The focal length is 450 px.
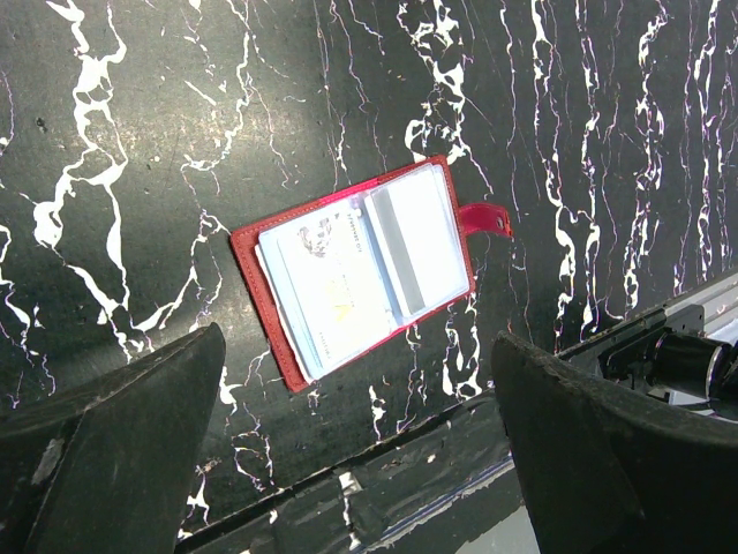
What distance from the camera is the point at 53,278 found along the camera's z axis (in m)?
0.21

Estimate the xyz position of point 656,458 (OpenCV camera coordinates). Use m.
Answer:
(0.043, 0.026, 0.065)

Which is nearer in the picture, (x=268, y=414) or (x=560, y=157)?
(x=268, y=414)

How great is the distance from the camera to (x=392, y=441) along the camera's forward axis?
1.080ft

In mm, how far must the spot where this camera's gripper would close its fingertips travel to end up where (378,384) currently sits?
173

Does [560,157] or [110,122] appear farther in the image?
[560,157]

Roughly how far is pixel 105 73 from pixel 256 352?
160mm

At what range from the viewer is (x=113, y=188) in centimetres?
21.6

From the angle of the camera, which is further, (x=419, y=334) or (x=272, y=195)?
(x=419, y=334)

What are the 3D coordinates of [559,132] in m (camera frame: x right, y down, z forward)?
(0.167, -0.124, 0.377)

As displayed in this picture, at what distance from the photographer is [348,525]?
0.32 metres

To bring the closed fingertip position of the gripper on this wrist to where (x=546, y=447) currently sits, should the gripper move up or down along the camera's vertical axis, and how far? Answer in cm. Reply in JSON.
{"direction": "down", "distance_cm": 2.0}

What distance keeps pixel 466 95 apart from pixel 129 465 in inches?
12.22

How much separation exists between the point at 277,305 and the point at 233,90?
0.12 meters

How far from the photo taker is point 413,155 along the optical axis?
30.4 cm

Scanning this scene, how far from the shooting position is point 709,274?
0.55m

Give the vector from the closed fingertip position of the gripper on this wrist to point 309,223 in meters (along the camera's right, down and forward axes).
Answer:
(-0.028, -0.052, 0.111)

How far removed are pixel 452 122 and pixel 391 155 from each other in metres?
0.06

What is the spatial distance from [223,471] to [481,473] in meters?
0.22

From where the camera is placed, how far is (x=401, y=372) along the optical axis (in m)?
0.32

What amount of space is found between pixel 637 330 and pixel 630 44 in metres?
0.28

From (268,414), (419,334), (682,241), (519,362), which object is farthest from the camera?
(682,241)

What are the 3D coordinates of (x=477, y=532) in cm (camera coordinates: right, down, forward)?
(10.0, 21.6, 38.4)

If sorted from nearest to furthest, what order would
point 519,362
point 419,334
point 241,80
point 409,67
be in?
point 519,362
point 241,80
point 409,67
point 419,334

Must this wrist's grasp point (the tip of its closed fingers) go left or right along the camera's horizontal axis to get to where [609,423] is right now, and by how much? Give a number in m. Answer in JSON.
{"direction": "right", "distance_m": 0.045}

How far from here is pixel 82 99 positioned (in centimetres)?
20.5

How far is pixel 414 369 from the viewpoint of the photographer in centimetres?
32.8
